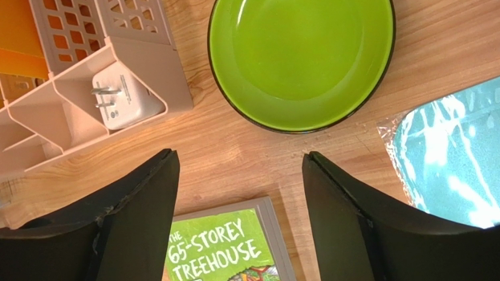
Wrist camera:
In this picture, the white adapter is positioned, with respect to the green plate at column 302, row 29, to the left.
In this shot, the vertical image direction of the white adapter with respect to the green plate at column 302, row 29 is down.
